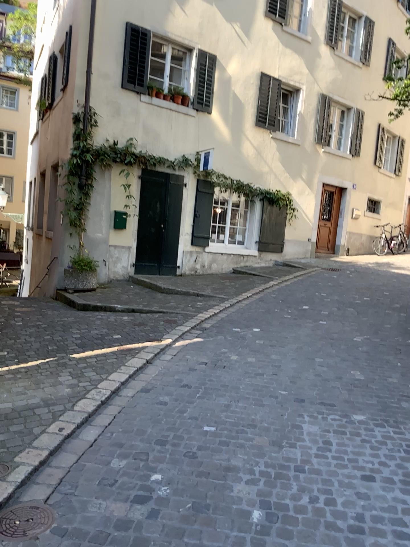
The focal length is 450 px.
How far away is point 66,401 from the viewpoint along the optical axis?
139 inches

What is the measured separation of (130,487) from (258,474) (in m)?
0.76

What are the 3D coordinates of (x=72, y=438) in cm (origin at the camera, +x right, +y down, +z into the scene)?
(-89, 111, 301)

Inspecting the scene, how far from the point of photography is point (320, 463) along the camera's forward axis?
285 centimetres

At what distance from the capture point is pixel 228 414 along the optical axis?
351 centimetres

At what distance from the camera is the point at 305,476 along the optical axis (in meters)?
2.70

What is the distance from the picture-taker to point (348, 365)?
15.9ft

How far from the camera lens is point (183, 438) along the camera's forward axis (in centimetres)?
311

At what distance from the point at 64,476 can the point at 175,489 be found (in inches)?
25.5

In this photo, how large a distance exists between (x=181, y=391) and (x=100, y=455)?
121cm

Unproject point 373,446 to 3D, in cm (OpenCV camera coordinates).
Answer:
(116, 120, 311)

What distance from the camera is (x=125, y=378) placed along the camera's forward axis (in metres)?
4.14

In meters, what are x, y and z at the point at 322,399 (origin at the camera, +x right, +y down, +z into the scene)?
(1.01, 1.10, 3.89)

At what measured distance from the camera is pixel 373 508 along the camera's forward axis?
2.42 m

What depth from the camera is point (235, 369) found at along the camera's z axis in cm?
455
